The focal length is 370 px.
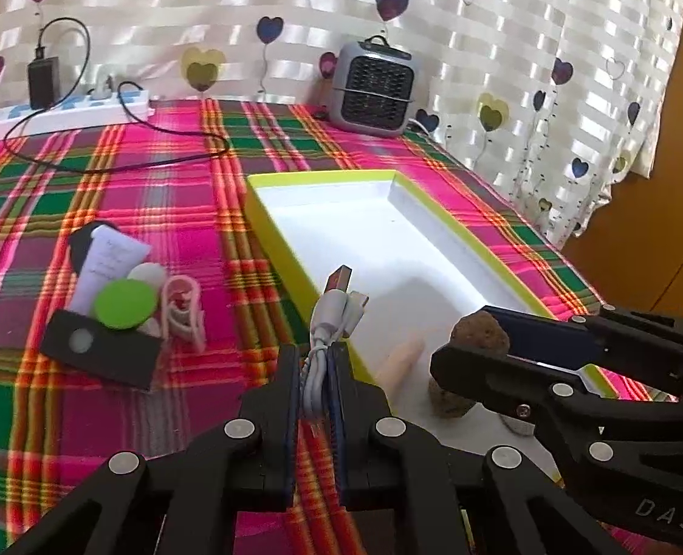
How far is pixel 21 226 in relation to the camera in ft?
0.703

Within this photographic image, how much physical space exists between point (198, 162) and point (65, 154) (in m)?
0.158

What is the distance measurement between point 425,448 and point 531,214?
942 millimetres

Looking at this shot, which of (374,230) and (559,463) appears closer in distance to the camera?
(559,463)

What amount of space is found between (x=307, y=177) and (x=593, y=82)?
76.6 centimetres

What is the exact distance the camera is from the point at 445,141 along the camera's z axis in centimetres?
66.2

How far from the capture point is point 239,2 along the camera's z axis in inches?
16.03

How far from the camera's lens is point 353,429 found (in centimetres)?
8.1

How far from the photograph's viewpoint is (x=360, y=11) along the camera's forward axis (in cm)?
47.8

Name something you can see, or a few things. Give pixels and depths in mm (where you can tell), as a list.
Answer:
- walnut (480, 335): 137 mm
- small grey heater (373, 95): 473 mm
- coiled white USB cable (334, 313)
- beige stick (403, 360): 204 mm
- power strip (67, 119): 345 mm

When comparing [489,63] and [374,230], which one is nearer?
[374,230]

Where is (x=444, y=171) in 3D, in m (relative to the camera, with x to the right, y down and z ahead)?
(0.142, -0.142, 0.482)

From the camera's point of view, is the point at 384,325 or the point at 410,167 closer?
the point at 384,325

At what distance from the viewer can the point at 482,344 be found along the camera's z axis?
0.442ft

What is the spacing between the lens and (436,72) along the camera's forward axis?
1.864 feet

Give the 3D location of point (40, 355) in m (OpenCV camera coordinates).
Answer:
(-0.162, 0.045, 0.152)

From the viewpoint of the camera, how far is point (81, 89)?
386 mm

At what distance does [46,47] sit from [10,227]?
347 mm
